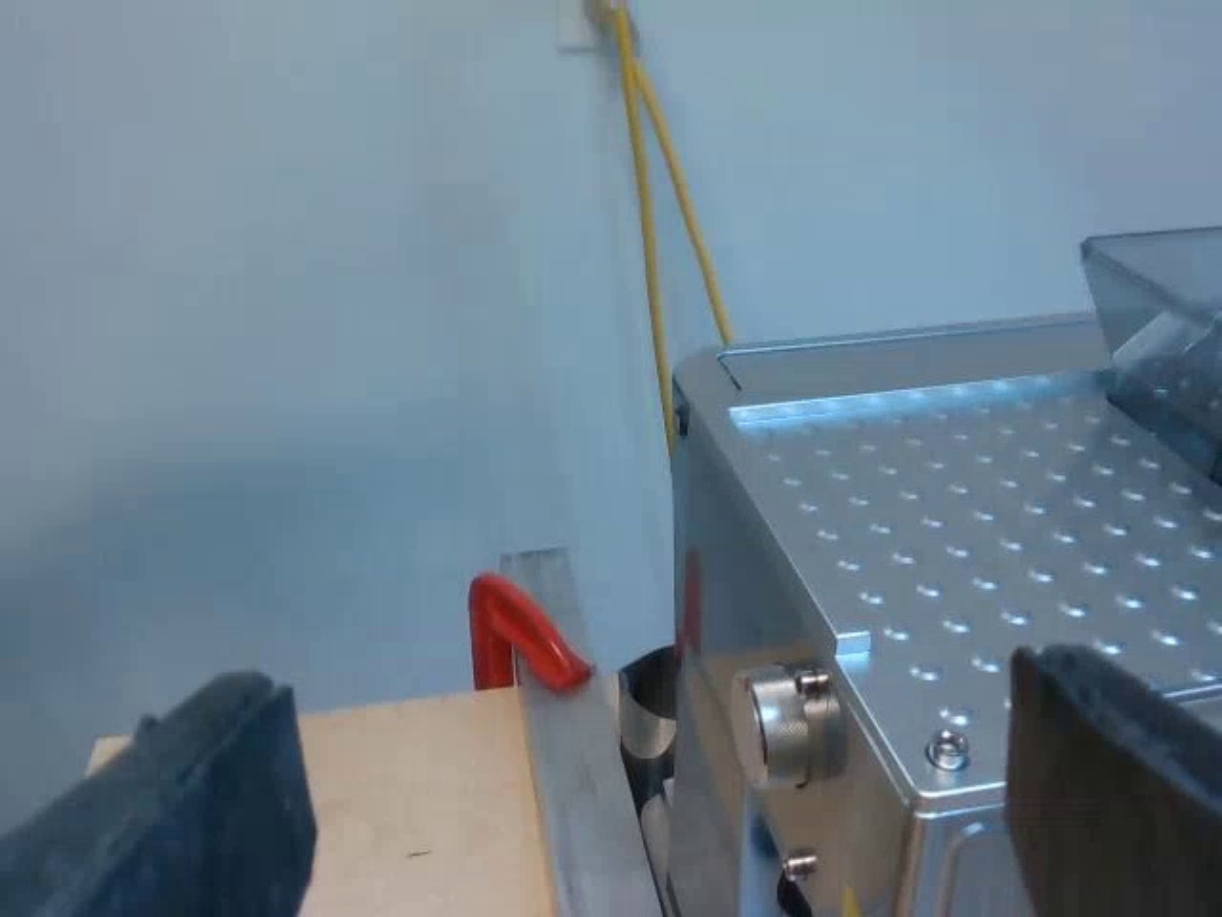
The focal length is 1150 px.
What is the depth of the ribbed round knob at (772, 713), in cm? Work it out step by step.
Real size ≈ 3.7 cm
Edges: (765, 788), (777, 665)
Apparent size = √((777 − 765)² + (788 − 665)²) = 124 px
Distance from the camera = focal length × real size ÷ apparent size = 1150 × 3.7 ÷ 124 = 34.3 cm
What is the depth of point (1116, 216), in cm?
126.8
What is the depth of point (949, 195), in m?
1.225
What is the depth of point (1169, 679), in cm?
30.7
